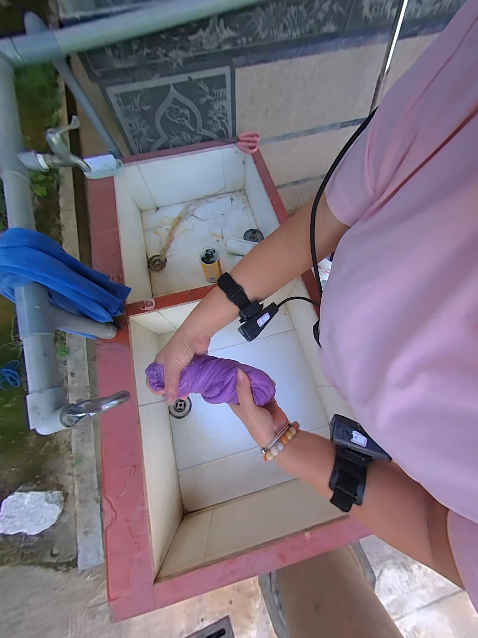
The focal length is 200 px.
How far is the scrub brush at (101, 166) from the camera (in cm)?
62.9
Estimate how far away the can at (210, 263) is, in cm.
69.3
